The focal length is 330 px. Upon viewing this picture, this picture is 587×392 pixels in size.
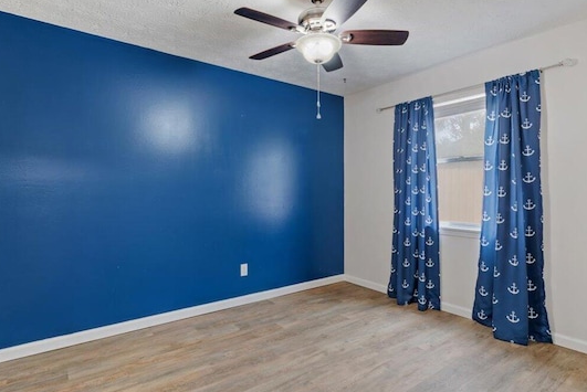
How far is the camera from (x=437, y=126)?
11.5ft

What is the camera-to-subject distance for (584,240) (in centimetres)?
251

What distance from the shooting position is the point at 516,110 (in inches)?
108

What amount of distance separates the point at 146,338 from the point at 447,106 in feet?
11.8

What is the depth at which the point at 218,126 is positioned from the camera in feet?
11.3

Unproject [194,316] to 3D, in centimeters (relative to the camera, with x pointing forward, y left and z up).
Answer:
(329, 98, -118)

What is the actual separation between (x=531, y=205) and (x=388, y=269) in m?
1.71

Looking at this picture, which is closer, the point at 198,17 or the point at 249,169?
the point at 198,17

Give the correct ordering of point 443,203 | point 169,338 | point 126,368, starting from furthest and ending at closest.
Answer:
point 443,203, point 169,338, point 126,368

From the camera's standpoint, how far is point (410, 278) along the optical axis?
3.60 metres

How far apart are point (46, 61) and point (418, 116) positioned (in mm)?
3402

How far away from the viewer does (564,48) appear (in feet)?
8.43

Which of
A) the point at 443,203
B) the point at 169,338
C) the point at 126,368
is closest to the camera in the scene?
the point at 126,368

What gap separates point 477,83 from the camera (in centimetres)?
309

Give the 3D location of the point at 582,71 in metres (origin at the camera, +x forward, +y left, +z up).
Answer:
(2.50, -2.20, 0.95)

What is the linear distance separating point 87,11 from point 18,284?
6.82 ft

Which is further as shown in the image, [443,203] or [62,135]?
[443,203]

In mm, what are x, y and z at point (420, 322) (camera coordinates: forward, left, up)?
(3130, -1188, -1184)

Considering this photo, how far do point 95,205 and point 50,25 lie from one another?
1.45 meters

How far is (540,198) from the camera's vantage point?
2.67 m

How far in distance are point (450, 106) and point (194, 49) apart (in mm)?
2601

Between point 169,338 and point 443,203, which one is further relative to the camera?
point 443,203

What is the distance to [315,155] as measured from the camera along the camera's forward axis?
13.9 ft
